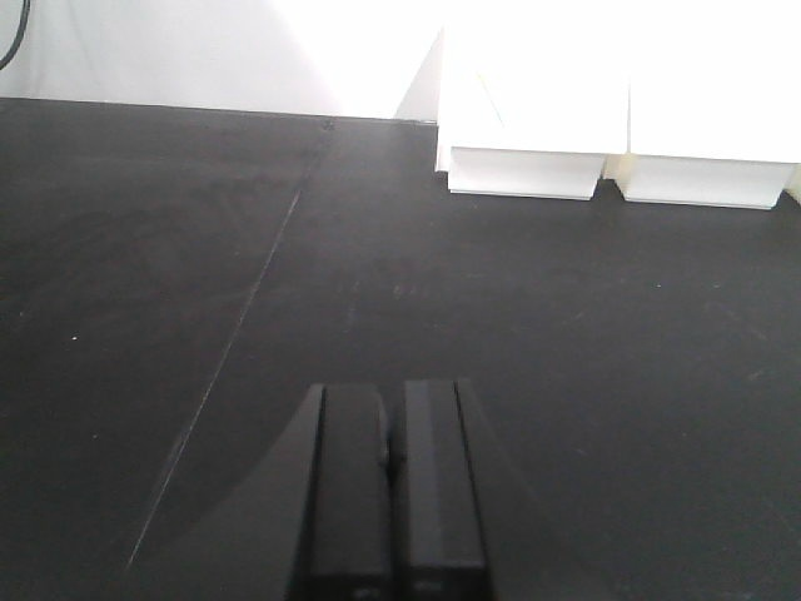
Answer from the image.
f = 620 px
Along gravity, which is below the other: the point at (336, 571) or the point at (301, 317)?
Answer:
the point at (301, 317)
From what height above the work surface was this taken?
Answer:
23.8cm
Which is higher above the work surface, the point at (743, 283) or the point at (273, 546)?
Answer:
the point at (273, 546)
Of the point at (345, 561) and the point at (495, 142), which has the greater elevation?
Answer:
the point at (345, 561)
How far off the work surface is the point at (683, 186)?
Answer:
2.1cm
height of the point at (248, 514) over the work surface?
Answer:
17.3cm
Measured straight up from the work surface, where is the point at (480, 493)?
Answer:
17.1cm
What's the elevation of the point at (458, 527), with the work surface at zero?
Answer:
17.1cm
